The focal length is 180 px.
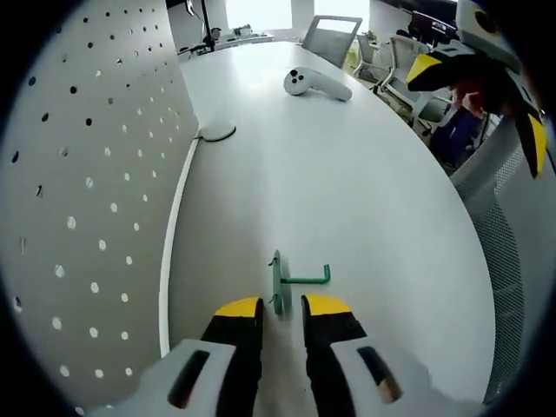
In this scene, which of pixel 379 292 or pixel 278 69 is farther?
pixel 278 69

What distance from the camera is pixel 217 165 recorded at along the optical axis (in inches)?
7.89

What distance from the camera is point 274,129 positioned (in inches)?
9.16

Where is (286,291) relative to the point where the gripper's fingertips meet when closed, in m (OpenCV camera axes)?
(0.007, 0.008, 0.002)

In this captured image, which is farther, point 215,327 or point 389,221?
point 389,221

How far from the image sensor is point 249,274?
0.134 metres

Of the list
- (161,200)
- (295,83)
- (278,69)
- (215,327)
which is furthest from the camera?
(278,69)

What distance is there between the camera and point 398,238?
0.143 m

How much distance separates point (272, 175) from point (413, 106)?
1286mm

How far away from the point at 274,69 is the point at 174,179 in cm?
48.5

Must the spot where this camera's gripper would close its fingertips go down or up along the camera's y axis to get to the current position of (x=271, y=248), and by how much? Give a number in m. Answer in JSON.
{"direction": "up", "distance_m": 0.022}

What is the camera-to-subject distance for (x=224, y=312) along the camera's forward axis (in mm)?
84

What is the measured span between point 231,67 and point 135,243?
26.86 inches

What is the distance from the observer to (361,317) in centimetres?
11.1

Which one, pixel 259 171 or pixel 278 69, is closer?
pixel 259 171

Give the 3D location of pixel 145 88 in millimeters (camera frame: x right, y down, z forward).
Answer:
(-118, -108, 99)

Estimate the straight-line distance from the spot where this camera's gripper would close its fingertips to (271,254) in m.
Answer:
0.026

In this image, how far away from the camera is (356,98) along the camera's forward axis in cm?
29.7

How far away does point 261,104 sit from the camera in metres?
0.281

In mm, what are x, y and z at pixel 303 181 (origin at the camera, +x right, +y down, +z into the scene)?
(23, -31, 181)

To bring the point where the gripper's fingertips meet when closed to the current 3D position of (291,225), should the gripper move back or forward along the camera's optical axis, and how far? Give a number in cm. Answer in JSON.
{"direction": "forward", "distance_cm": 3.2}

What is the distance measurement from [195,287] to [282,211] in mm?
99

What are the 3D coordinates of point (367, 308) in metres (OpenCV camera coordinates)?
(0.066, 0.073, 0.114)

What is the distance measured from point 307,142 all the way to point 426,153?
192 millimetres

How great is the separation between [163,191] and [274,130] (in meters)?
0.161

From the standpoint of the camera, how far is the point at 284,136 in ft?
0.733

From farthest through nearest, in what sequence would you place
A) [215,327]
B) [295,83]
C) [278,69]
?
[278,69]
[295,83]
[215,327]
